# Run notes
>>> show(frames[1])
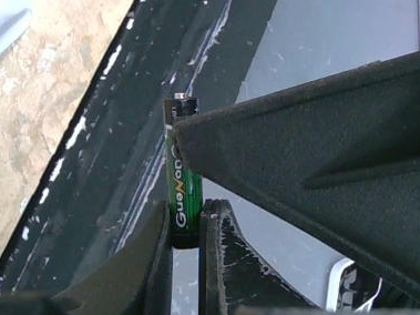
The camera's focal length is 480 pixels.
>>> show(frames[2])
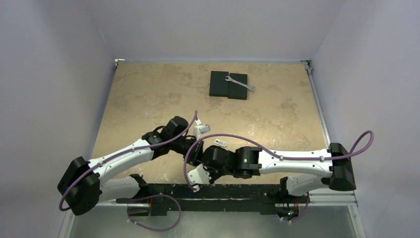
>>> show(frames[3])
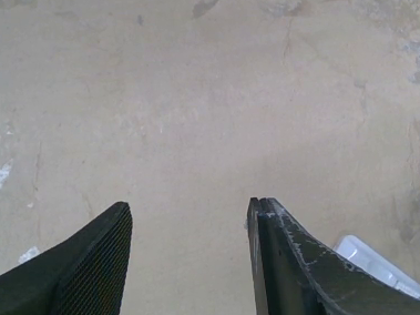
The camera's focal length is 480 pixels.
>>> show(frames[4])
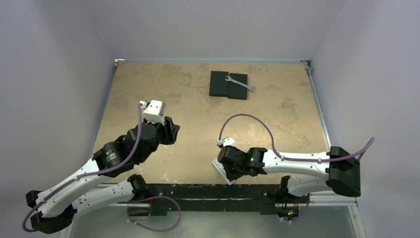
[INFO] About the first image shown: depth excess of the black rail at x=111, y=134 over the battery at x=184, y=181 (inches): 6
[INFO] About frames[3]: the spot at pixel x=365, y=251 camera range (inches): 16
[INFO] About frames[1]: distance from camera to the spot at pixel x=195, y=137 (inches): 5
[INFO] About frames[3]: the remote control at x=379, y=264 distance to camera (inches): 16
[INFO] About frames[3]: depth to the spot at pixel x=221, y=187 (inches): 17
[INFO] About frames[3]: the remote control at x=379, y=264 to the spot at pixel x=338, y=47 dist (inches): 9
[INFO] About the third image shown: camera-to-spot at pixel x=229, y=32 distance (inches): 18
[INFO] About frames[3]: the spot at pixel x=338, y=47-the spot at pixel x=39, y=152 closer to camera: spot at pixel x=39, y=152
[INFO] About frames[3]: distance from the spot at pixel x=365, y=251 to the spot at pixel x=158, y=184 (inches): 7
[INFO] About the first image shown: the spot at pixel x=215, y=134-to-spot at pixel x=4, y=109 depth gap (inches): 4
